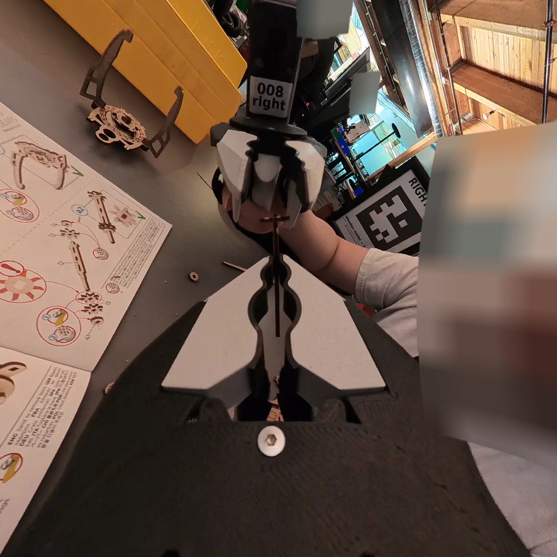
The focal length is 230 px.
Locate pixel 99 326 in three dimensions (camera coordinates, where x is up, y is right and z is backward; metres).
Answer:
(-0.032, -0.119, -0.155)

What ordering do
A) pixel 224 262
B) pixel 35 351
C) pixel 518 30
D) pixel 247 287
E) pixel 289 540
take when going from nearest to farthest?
pixel 289 540 → pixel 247 287 → pixel 35 351 → pixel 224 262 → pixel 518 30

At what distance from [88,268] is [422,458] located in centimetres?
20.8

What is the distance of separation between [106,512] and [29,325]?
0.458 ft

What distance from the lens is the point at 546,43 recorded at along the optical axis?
2.388m

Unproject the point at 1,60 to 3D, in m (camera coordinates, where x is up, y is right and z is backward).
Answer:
(0.172, -0.220, -0.185)

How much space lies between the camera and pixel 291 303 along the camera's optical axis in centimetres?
10.0

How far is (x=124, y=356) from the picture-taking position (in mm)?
160

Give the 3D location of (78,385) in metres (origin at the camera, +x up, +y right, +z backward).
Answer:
(-0.059, -0.110, -0.129)

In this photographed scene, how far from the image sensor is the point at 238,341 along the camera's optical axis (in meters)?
0.078

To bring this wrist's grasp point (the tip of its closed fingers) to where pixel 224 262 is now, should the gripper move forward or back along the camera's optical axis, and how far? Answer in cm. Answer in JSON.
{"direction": "forward", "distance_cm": 13.7}

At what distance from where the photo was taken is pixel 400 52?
483.5 cm

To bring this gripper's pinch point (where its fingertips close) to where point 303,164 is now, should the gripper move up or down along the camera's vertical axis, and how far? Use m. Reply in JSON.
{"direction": "up", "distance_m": 0.059}

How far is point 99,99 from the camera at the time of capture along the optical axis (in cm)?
22.3

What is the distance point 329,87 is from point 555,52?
3766mm

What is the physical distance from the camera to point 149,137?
0.286 metres

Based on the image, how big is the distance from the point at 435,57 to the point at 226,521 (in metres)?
7.116

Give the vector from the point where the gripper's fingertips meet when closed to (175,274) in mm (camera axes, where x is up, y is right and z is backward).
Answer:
(-11, -99, -71)

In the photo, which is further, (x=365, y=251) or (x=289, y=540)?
(x=365, y=251)

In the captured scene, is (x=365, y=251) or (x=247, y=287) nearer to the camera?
(x=247, y=287)

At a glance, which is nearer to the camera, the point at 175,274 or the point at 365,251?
the point at 175,274

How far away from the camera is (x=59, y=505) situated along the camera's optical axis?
0.045 m

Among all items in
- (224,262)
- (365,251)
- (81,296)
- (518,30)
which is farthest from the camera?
(518,30)

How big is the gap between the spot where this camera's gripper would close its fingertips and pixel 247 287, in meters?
0.054

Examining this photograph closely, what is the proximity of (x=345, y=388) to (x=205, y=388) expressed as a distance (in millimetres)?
38

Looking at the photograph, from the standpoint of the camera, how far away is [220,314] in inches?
3.52

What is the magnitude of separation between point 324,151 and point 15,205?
0.708 feet
